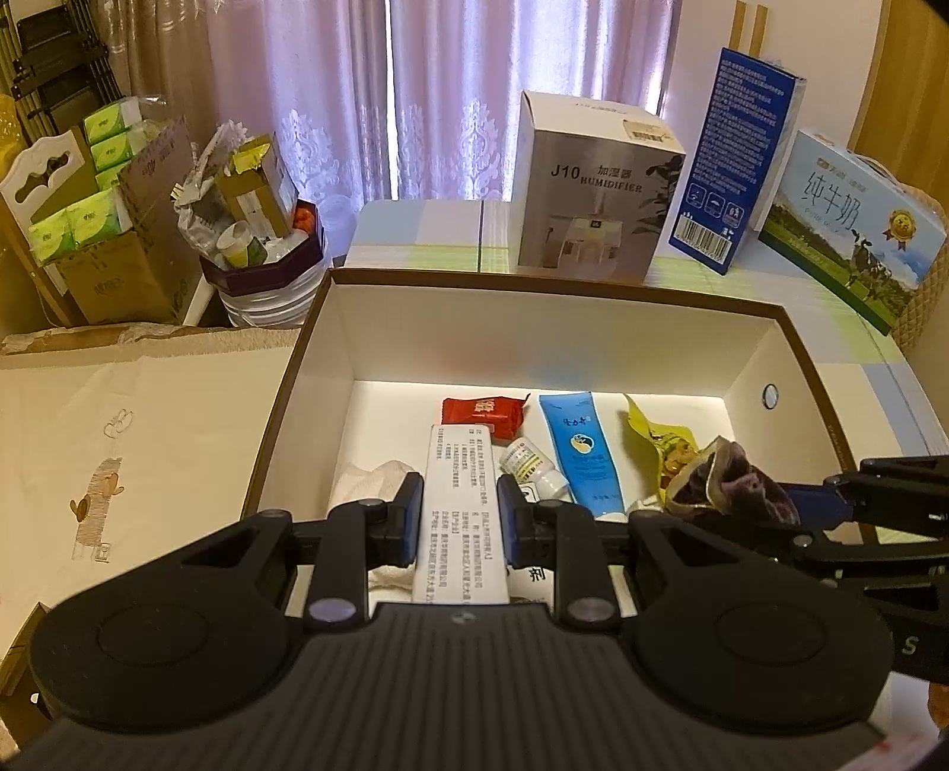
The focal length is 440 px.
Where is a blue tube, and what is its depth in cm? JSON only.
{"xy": [585, 457], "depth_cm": 31.2}
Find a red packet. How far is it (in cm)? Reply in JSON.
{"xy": [483, 413], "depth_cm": 31.6}
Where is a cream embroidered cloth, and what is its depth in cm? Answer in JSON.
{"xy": [130, 451], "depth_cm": 60.1}
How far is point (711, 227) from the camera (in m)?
0.465
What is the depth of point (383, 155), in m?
1.277
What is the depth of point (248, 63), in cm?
100.0
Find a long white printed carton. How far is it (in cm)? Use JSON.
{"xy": [459, 474], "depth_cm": 13.0}
